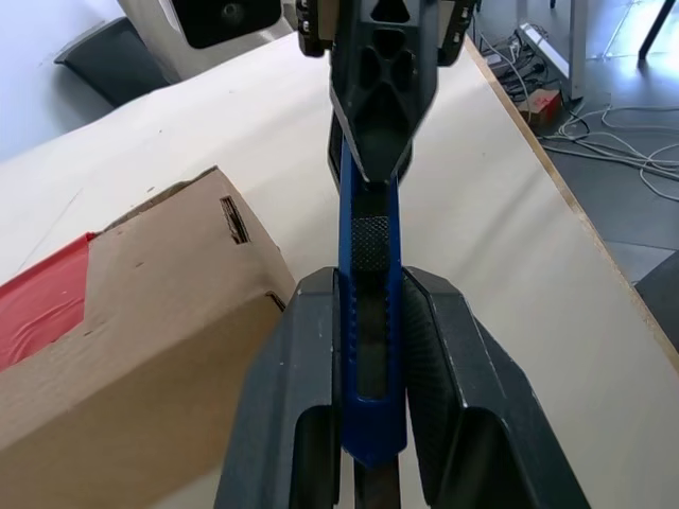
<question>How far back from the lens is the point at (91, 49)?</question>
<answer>Close to 896 millimetres.</answer>
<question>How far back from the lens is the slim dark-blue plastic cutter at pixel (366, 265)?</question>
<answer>Close to 98 millimetres.</answer>
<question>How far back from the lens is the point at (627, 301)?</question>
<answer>Close to 144 millimetres.</answer>
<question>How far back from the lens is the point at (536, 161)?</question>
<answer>Close to 221 millimetres.</answer>
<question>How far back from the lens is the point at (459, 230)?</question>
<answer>Close to 204 millimetres.</answer>
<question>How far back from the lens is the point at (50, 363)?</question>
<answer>Close to 140 millimetres.</answer>
